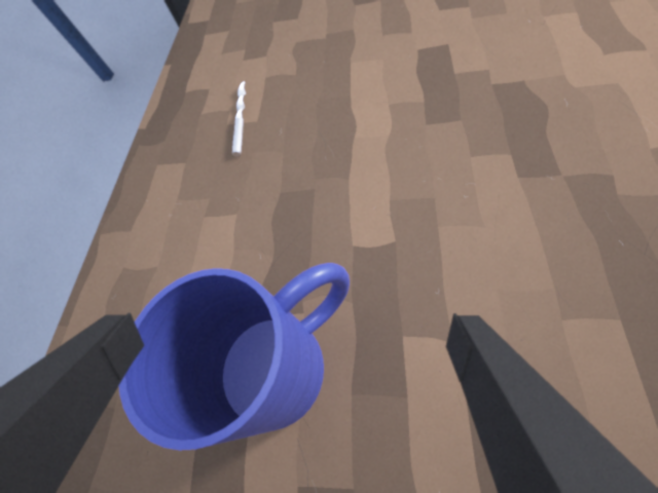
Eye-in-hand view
<question>What depth does the camera see the mug located at (227, 357) at? Use a full sentence.</question>
<answer>From the lens, the mug located at (227, 357) is about 20.8cm away.</answer>
<question>What depth does the camera see the spot at (455, 257) at? Use a full sentence.</question>
<answer>From the lens, the spot at (455, 257) is about 21.7cm away.</answer>
<question>What depth does the camera see the spot at (432, 133) at? Use a full sentence.</question>
<answer>From the lens, the spot at (432, 133) is about 26.8cm away.</answer>
<question>What depth does the camera see the spot at (594, 42) at? Use a full sentence.</question>
<answer>From the lens, the spot at (594, 42) is about 28.3cm away.</answer>
